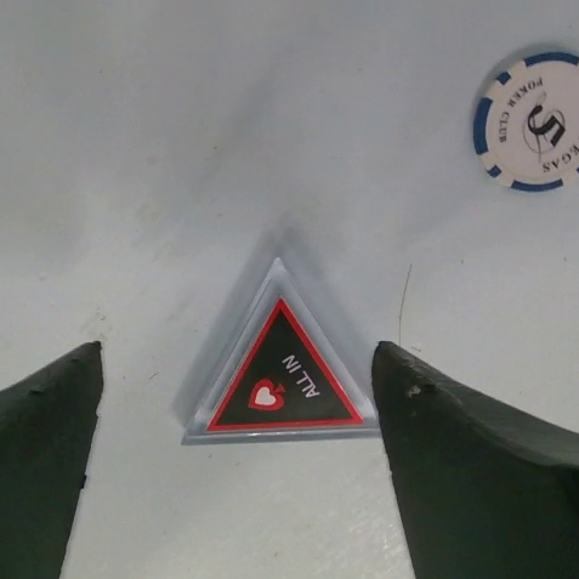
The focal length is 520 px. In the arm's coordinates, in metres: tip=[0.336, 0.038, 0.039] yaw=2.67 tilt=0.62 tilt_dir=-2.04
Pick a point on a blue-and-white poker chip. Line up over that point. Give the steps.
Blue-and-white poker chip: at (543, 118)
Where the gripper would land: (237, 328)
Gap right in the image ~ 0.092 m
Gap up in the image ~ 0.066 m
Image right, in the arm's axes = (cos(yaw), sin(yaw)) = (cos(2.67), sin(2.67)) = (-0.891, 0.454)
Image up, in the arm's axes = (-sin(yaw), cos(yaw)) = (-0.454, -0.891)
Move = gap right * image right + gap up * image up = 0.092 * (-0.891, 0.454) + 0.066 * (-0.454, -0.891) = (-0.112, -0.017) m
New position = tip + move = (0.336, 0.038) + (-0.112, -0.017) = (0.224, 0.021) m
Distance to move = sqrt((-0.112)**2 + (-0.017)**2) = 0.113 m
Lined up before the move (within 0.02 m)? 0.113 >= 0.02, so no
